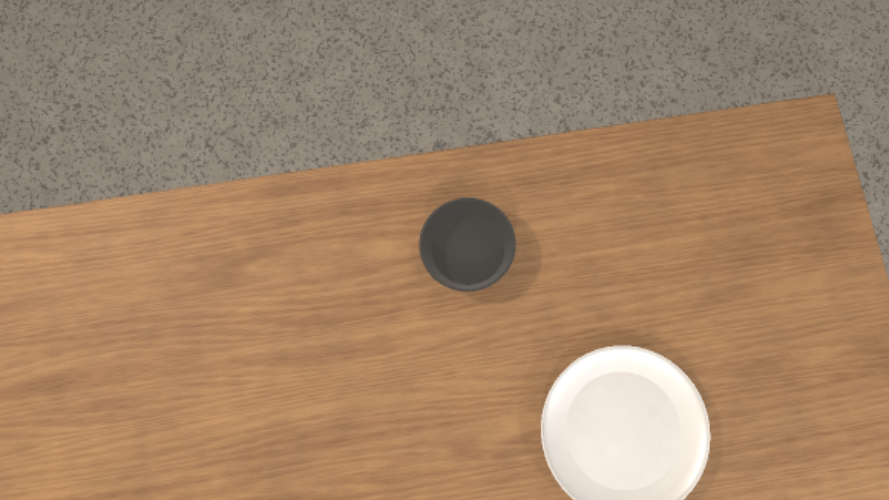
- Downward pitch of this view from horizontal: 76°
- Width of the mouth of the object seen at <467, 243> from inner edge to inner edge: 10 centimetres
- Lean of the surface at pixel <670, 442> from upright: 90°
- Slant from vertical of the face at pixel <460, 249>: 90°
